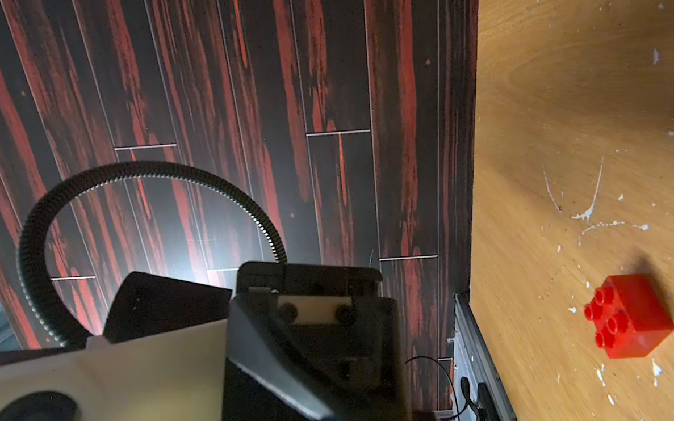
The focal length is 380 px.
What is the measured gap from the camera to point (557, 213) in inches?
11.31

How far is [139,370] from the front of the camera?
0.13 m

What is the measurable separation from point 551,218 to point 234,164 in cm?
54.6

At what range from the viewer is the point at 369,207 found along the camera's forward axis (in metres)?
0.69

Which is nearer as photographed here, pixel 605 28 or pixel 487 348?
pixel 605 28

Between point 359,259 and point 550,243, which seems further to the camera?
point 359,259

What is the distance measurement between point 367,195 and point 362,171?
42 mm

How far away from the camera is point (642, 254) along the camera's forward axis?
0.19 metres

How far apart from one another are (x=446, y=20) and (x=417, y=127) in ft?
0.50

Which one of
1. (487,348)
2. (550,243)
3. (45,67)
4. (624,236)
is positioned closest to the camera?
(624,236)

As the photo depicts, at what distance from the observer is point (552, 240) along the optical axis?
11.70 inches

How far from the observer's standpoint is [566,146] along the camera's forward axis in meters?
0.27

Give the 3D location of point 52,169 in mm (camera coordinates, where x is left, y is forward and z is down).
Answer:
(533, 761, -68)

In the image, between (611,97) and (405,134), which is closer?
(611,97)

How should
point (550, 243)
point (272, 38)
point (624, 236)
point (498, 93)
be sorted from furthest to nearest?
point (272, 38) → point (498, 93) → point (550, 243) → point (624, 236)

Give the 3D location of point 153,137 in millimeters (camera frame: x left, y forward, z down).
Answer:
(324, 712, -119)

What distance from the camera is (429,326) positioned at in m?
0.76

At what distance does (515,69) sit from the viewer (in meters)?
0.37

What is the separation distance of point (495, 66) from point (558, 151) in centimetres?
18.0

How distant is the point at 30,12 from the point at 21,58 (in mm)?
75

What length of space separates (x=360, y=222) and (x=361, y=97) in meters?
0.20

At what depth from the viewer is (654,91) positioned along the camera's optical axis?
0.593 ft

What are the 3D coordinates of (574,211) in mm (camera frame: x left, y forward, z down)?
(-170, 262, 1)
